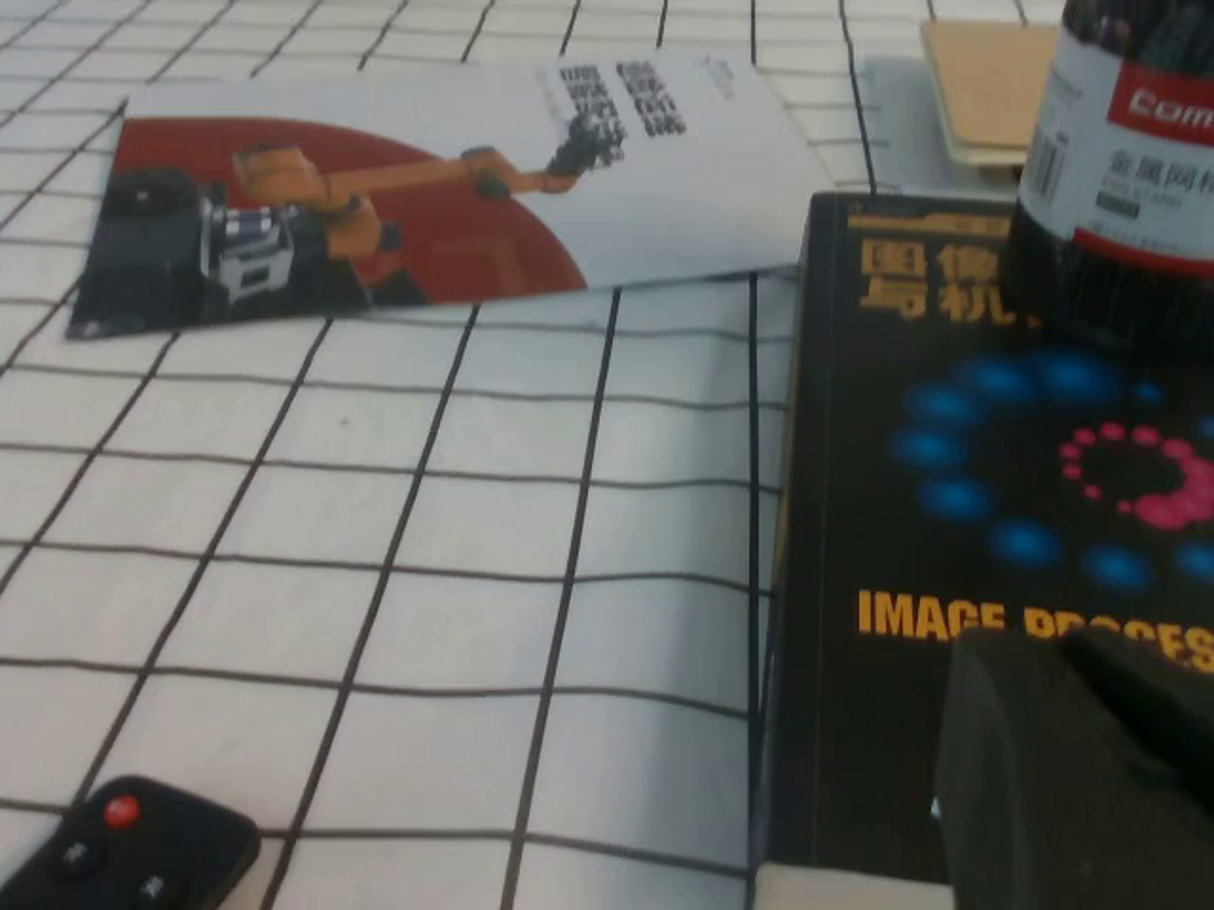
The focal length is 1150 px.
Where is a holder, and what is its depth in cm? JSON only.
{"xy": [1129, 135], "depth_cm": 28.2}
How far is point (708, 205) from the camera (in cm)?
43.7
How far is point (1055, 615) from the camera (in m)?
0.24
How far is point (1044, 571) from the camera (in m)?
0.25
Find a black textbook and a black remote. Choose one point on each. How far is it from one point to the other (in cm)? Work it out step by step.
Black textbook: pixel (949, 474), depth ≈ 27.3 cm
Black remote: pixel (124, 854), depth ≈ 22.4 cm
Difference across the image ≈ 19.0 cm
Depth difference = 27.3 - 22.4 = 4.9 cm
Distance = sqrt(difference across the image^2 + depth difference^2) = sqrt(19.0^2 + 4.9^2) = 19.6 cm
